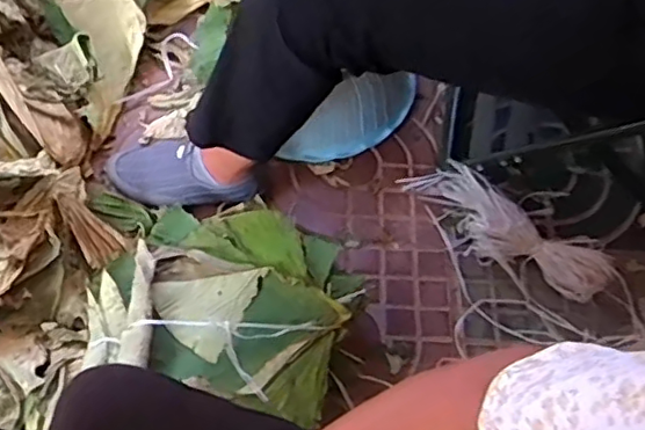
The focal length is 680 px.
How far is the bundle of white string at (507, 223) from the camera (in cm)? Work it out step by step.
Edge pixels: (403, 178), (592, 298)
Physical size ≈ 33.7 cm
Apparent size = √((592 - 403)² + (298 - 178)²) = 224 px
Distance from the camera = focal length × physical size / apparent size = 680 × 33.7 / 224 = 102.3 cm
